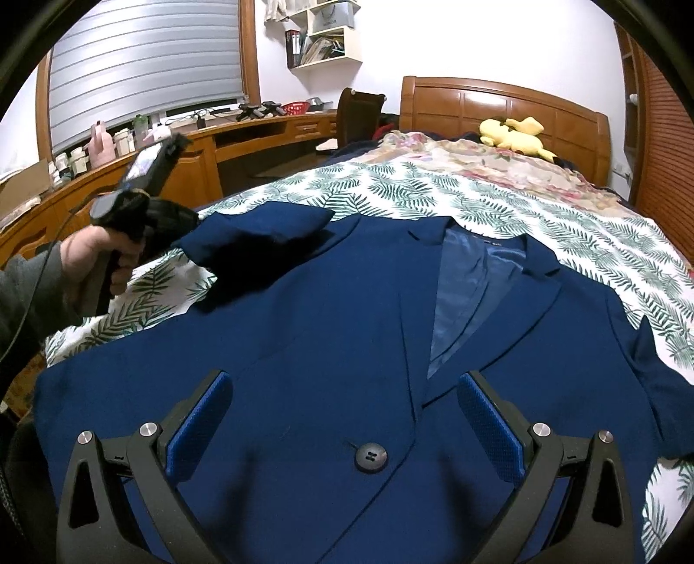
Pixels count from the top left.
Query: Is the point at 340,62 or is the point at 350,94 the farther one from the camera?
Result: the point at 340,62
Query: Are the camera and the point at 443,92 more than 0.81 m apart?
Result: yep
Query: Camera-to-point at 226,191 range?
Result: 1.24 m
